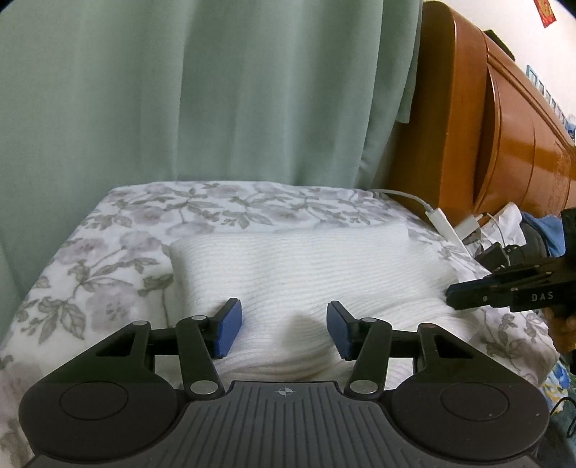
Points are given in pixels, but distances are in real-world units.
### Checking: how far is the point at 410,387 from the point at 302,209?
41.8 cm or so.

### How much distance separates the camera from the point at 410,387?
Roughly 5.7 cm from the viewpoint.

### Which is closer: the point at 374,110, the point at 187,107?
The point at 187,107 is closest.

### For this image, determine the depth of the point at 269,416.
About 5.1 cm.

### Please report the distance between the lens and the point at 442,386.
Somewhere near 5.5 cm.

